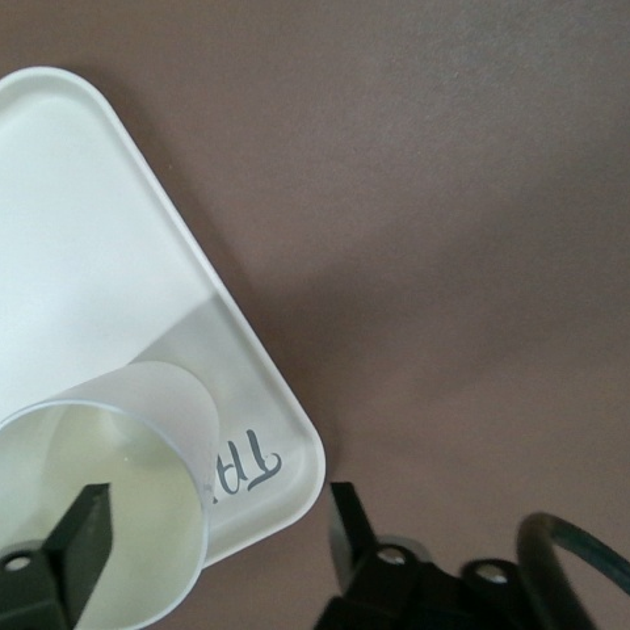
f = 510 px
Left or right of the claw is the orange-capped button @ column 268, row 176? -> Can't see any orange-capped button
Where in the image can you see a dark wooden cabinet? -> No dark wooden cabinet visible
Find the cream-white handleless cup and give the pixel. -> column 151, row 505
